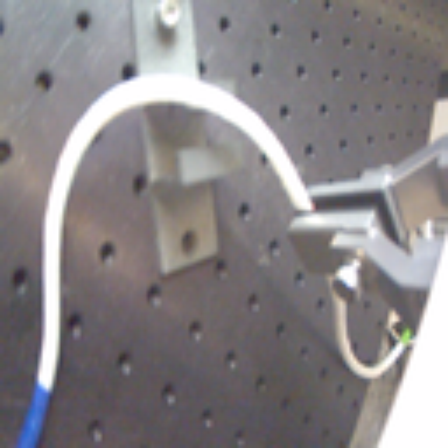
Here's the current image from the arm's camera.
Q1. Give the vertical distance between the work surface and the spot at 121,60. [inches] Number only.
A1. 0.0

